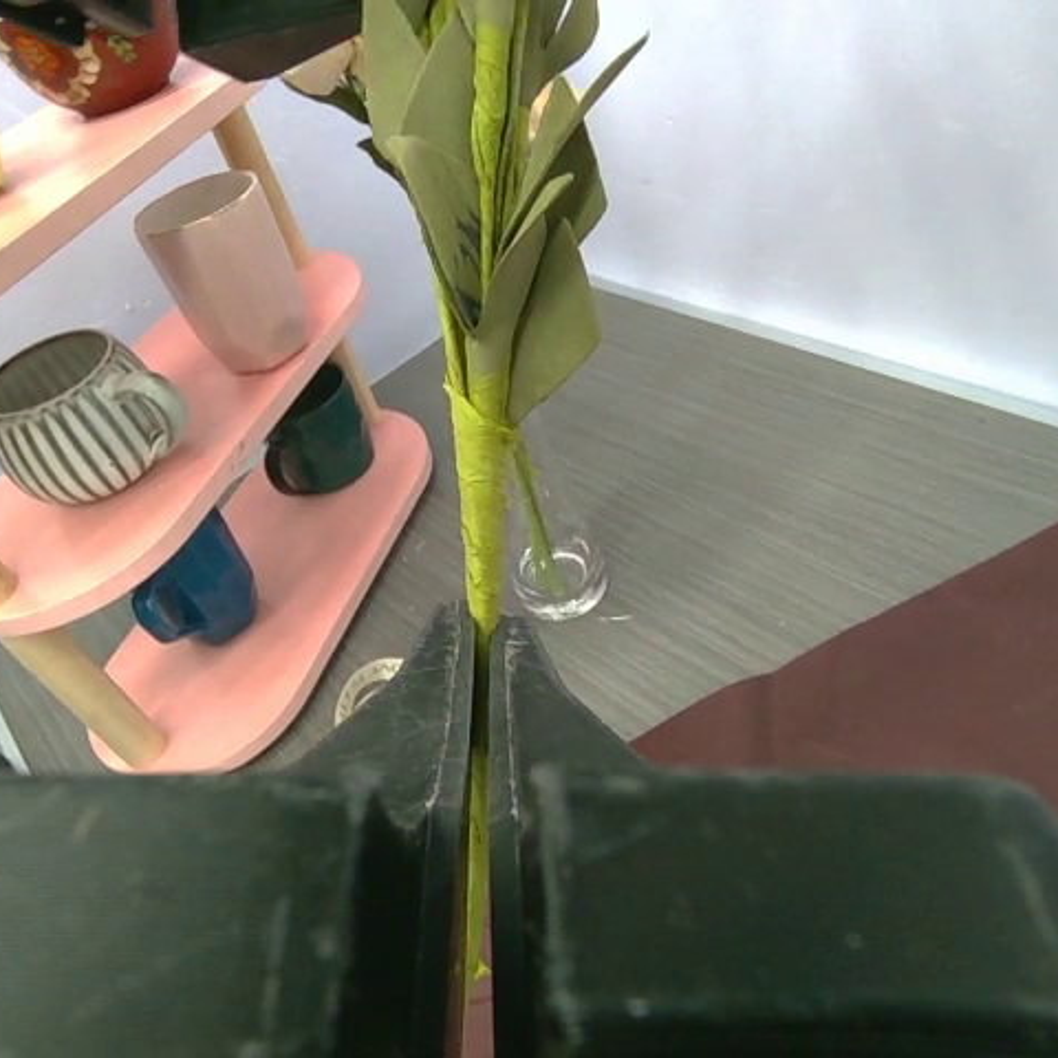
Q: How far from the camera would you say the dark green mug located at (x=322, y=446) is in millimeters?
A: 709
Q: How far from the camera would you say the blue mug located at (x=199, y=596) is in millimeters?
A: 599
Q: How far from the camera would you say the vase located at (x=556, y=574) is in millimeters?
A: 612
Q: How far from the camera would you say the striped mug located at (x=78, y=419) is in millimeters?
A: 474
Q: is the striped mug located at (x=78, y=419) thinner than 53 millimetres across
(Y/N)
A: N
